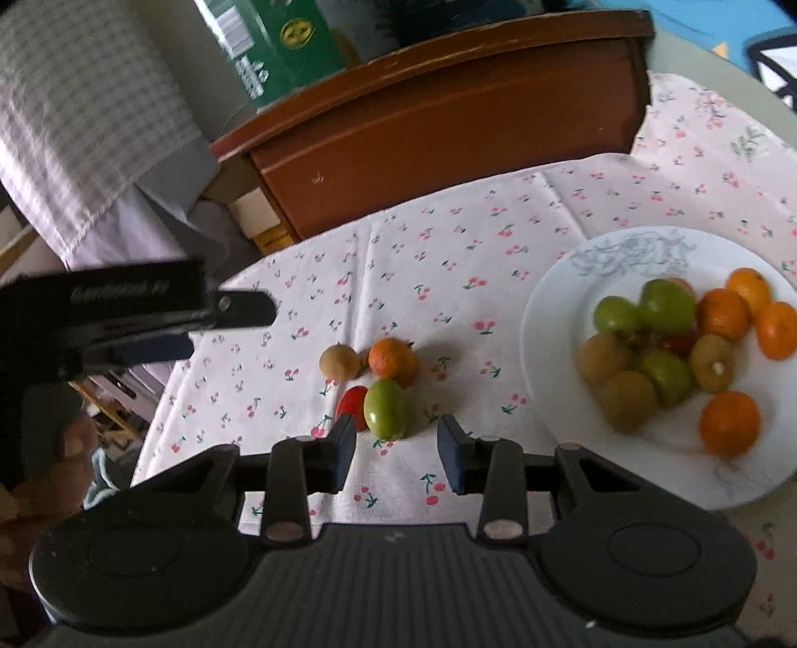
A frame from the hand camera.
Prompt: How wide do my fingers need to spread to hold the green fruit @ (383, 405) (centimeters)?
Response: 2.4 centimeters, roughly.

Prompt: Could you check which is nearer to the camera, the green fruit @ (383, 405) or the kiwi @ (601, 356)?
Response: Closer: the kiwi

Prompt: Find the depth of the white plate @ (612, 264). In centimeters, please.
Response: I'd estimate 22.5 centimeters.

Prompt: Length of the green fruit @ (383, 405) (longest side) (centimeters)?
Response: Approximately 3.6 centimeters.

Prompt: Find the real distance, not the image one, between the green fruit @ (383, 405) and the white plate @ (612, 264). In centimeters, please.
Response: About 18.4 centimeters, straight-line.

